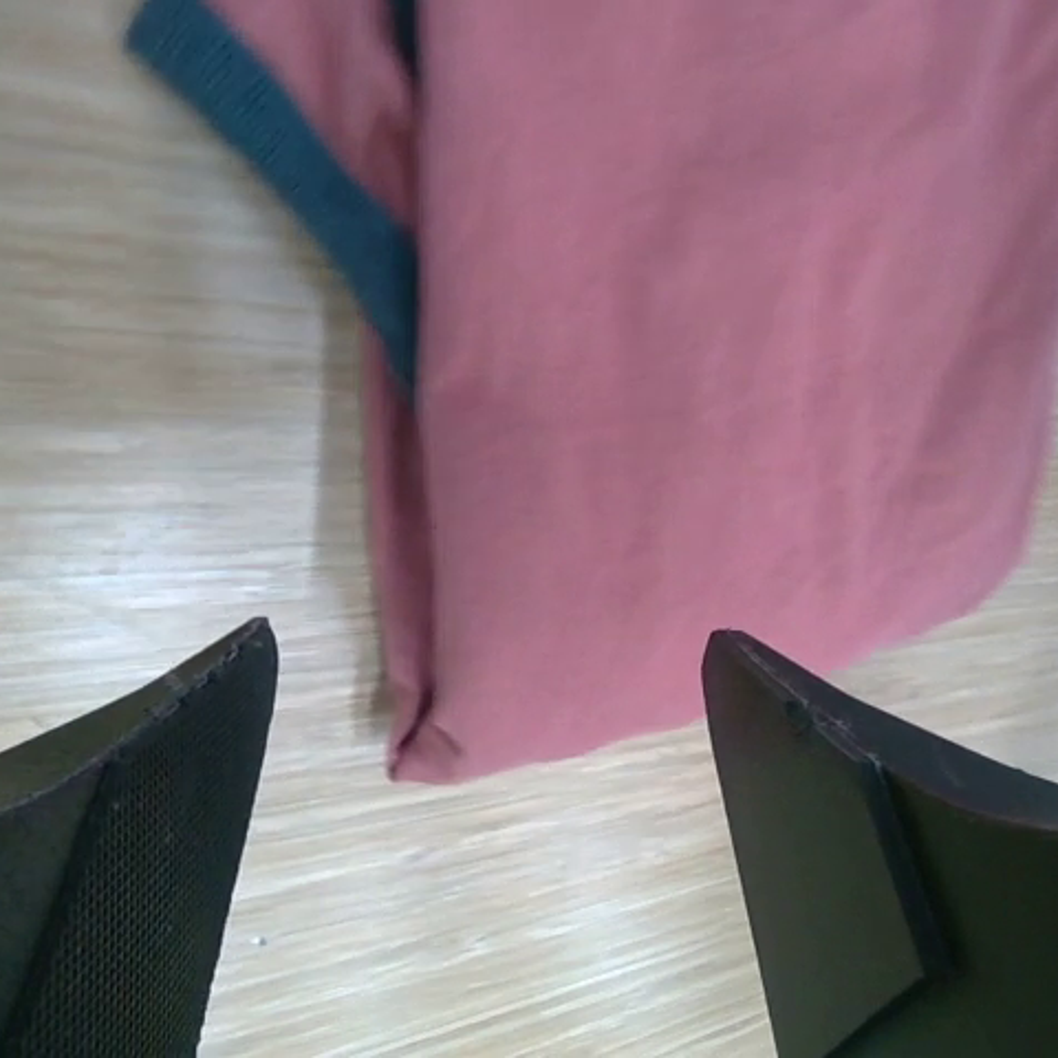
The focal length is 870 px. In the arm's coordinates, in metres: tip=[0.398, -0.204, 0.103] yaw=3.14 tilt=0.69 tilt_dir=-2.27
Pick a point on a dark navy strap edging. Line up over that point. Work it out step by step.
Dark navy strap edging: at (184, 38)
Spot straight below the gripper: (341, 500)
Offset right in the picture ~ -0.027 m
Offset up in the picture ~ 0.099 m
Picture right, in the arm's axes = (cos(yaw), sin(yaw)) = (cos(3.14), sin(3.14)) = (-1.000, 0.002)
Picture up, in the arm's axes = (-sin(yaw), cos(yaw)) = (-0.002, -1.000)
Move = offset right * picture right + offset up * picture up = -0.027 * (-1.000, 0.002) + 0.099 * (-0.002, -1.000) = (0.027, -0.099) m
New position = tip + move = (0.398, -0.204) + (0.027, -0.099) = (0.425, -0.303) m
Distance to move = sqrt(0.027**2 + (-0.099)**2) = 0.103 m
Lined up to begin with (within 0.02 m)? 0.103 >= 0.02, so no
